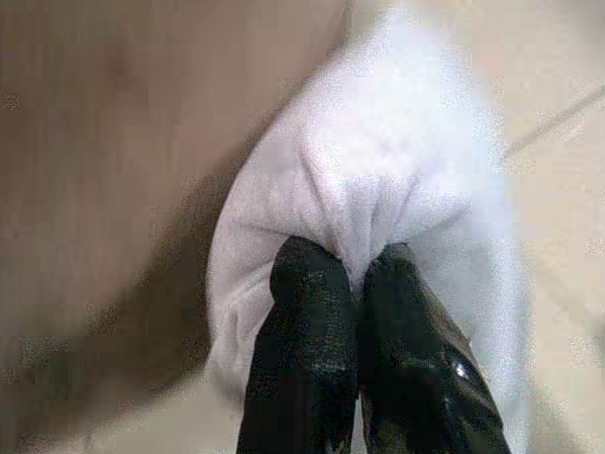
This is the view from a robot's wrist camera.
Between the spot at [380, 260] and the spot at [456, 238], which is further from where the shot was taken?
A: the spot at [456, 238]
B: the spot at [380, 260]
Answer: A
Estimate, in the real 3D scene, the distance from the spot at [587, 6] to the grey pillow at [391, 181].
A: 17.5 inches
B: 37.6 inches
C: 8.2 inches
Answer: B
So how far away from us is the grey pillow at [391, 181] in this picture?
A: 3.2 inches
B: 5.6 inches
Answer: A
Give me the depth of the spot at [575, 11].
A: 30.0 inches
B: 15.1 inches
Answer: A
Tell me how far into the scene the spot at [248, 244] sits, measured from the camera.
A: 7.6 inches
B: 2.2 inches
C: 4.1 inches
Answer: C
